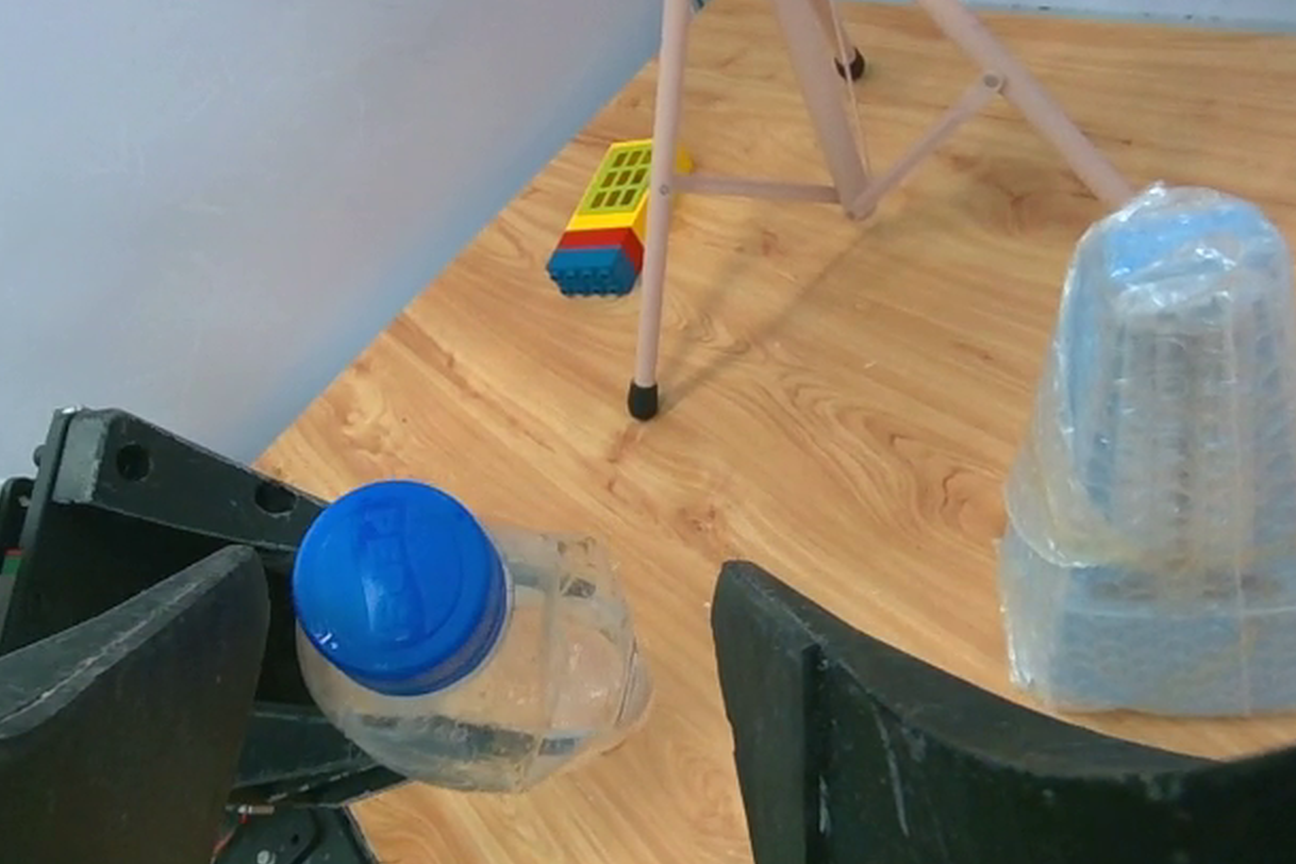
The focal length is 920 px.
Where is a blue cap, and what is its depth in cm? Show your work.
Location: (396, 562)
Edge pixels: (323, 512), (477, 665)
Apparent span = √((477 − 323)² + (665 − 512)²) = 217 px
Actual span ≈ 3.1 cm
Depth = focal length × actual span ÷ apparent span = 920 × 3.1 ÷ 217 = 13.1 cm
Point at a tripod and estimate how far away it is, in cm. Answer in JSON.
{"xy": [1099, 177], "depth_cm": 44.0}
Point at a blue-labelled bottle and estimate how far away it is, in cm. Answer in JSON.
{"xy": [473, 667], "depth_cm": 13.4}
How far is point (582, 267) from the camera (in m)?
0.689
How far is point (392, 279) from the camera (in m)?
0.851
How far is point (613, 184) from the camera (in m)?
0.723
